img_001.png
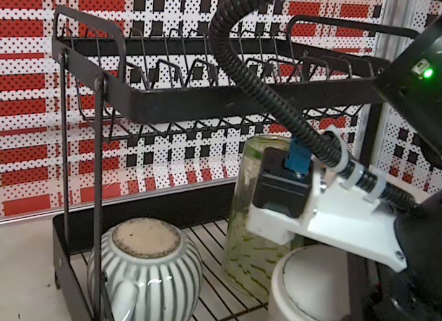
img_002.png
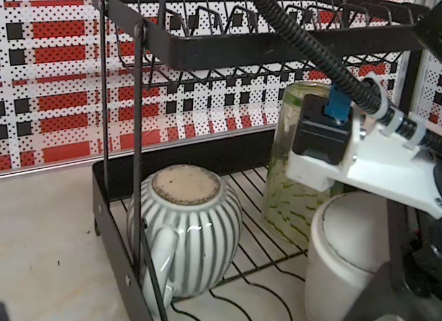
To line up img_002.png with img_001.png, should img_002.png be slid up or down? down
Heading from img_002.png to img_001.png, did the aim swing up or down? up
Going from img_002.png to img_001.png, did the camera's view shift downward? no
